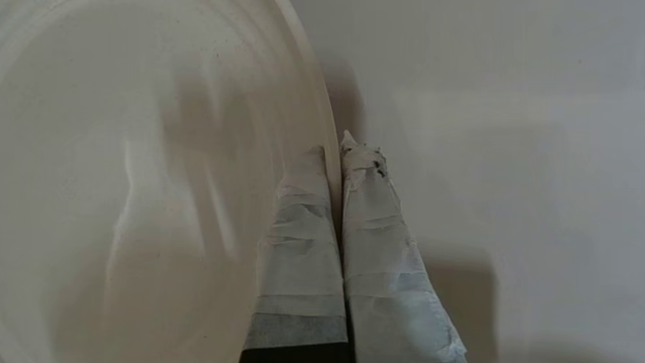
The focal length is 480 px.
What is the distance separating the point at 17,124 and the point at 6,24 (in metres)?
0.040

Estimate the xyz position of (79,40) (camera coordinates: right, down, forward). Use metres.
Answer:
(-0.096, -0.056, 0.182)

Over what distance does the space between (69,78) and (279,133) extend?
9.6 centimetres

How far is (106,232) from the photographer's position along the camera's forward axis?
7.35 inches

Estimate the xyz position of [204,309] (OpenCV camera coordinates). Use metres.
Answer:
(-0.043, 0.047, 0.172)

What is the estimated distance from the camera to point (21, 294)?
0.192 metres

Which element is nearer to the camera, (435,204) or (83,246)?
(435,204)

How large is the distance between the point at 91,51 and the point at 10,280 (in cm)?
10.3

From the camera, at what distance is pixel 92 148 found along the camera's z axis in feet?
0.613

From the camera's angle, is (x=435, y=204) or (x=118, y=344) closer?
(x=435, y=204)

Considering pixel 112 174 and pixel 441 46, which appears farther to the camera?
pixel 112 174

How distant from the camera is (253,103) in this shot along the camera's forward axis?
0.160 metres

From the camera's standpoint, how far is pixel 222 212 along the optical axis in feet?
0.559

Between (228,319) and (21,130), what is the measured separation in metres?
0.120

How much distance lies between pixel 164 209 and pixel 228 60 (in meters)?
0.062

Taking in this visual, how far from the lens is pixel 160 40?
0.564ft

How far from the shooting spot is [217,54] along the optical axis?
0.164 m

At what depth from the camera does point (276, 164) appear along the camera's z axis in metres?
0.159

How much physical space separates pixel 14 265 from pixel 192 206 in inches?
3.49

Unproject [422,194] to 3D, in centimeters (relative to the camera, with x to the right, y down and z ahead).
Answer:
(3.1, 0.4, 15.0)

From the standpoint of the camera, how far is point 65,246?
0.190 meters
